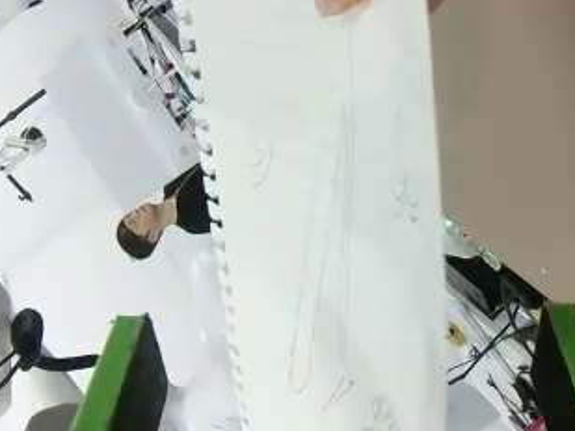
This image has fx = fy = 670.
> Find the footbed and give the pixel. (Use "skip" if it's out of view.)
skip
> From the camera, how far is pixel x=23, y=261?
It's roughly 260.4 centimeters from the lens.
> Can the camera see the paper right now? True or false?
True.
